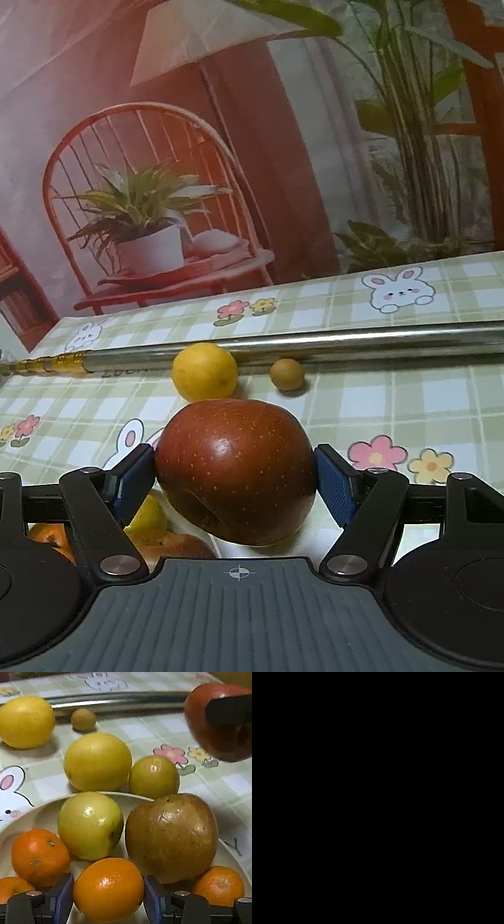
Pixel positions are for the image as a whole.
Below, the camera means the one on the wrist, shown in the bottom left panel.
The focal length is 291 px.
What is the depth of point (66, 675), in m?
0.449
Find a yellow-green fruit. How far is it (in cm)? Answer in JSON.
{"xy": [91, 824], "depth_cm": 18.1}
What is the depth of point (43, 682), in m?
0.418
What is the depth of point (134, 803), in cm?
22.6
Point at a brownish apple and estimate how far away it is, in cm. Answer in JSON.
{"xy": [170, 837], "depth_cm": 16.9}
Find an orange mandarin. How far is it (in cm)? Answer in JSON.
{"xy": [108, 889], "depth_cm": 13.3}
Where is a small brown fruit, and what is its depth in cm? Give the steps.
Location: (83, 719)
Edges: (70, 722), (96, 719)
Apparent size = sqrt((96 - 70)^2 + (722 - 719)^2) = 26 px
True size: about 2.9 cm
Distance = focal length * true size / apparent size = 291 * 2.9 / 26 = 32.5 cm
